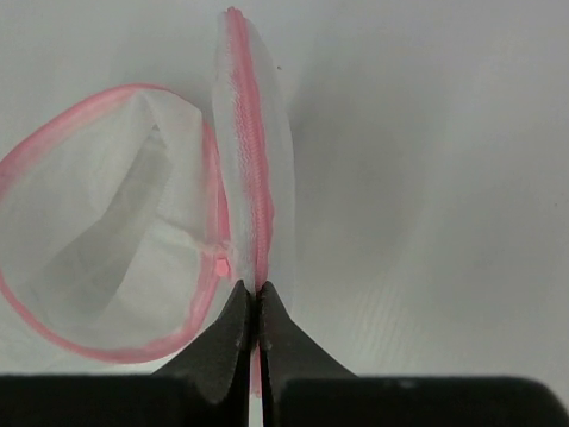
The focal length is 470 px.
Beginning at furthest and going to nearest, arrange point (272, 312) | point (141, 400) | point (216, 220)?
point (216, 220)
point (272, 312)
point (141, 400)

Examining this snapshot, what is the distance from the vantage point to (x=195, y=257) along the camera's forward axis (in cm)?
31.8

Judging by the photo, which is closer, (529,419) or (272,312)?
(529,419)

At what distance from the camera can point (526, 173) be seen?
0.323 m

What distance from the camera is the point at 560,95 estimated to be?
0.325 meters

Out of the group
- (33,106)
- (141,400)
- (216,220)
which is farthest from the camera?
(33,106)

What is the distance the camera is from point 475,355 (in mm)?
318

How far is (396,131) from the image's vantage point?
331 millimetres

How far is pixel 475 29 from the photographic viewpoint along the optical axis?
33.2 cm

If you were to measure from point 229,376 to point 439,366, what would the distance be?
27.9cm

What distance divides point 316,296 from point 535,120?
0.627 feet

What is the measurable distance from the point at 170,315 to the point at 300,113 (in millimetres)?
170

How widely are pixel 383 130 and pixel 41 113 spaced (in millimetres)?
257

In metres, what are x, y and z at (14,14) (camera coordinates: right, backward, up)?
(-0.211, -0.356, 0.156)

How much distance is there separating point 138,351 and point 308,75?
23.1 centimetres

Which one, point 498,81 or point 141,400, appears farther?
point 498,81

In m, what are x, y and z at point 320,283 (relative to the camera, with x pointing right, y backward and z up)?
(0.025, -0.327, -0.049)

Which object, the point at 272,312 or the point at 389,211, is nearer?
the point at 272,312

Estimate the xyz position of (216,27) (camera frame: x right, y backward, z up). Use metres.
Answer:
(-0.051, -0.344, 0.137)

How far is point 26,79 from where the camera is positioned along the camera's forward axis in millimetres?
351

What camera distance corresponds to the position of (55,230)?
340 millimetres

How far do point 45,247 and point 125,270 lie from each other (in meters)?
0.068

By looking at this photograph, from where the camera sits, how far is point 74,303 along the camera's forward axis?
1.095 feet
